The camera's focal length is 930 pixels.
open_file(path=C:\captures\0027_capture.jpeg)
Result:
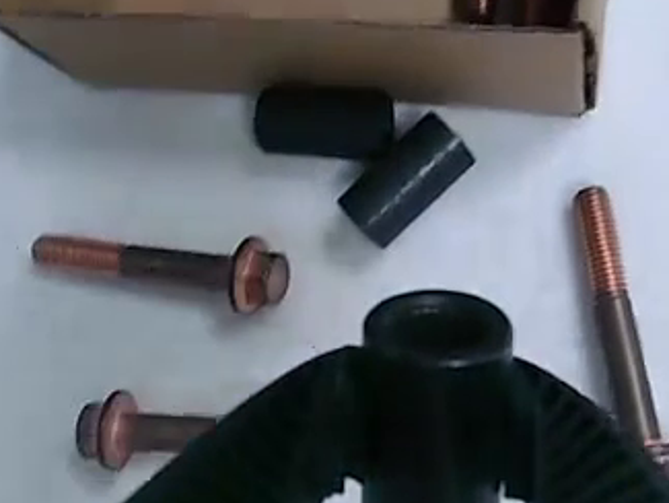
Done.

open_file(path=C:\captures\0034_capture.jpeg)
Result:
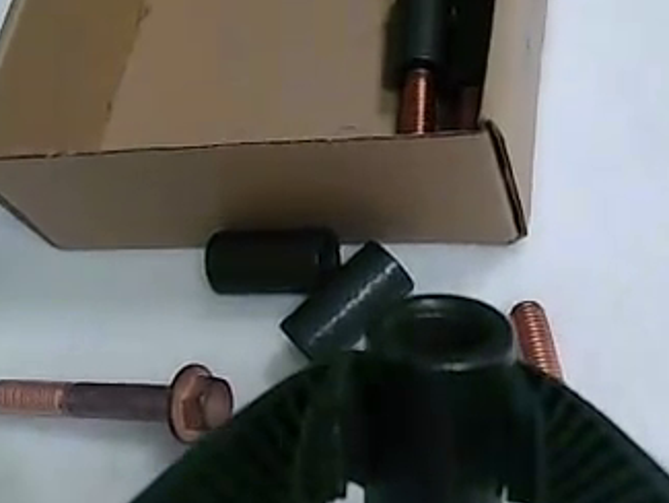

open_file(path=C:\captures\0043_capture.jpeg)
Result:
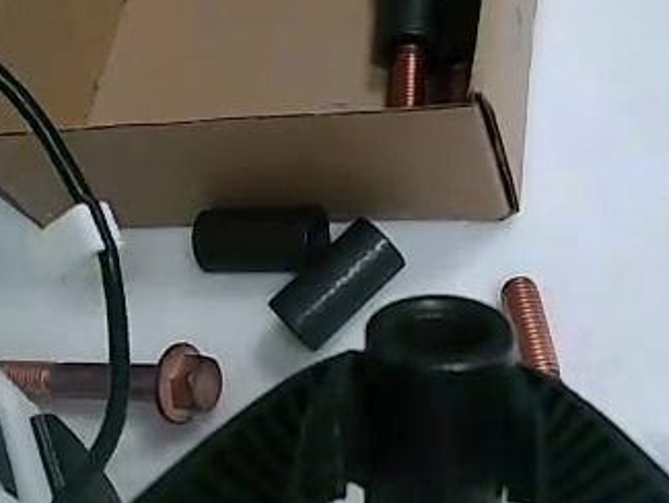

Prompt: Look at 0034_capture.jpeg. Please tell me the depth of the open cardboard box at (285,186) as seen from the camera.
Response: Roughly 9.8 inches from the viewpoint.

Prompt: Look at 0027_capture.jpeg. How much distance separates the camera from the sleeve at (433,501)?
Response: Maybe 5.0 inches.

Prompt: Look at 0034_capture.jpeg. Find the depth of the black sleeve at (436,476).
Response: I'd estimate 5.0 inches.

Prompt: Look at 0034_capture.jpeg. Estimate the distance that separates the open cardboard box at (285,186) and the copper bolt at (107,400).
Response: Roughly 2.9 inches.

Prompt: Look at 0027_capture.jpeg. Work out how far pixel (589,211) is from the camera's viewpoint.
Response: The camera is 9.0 inches from pixel (589,211).

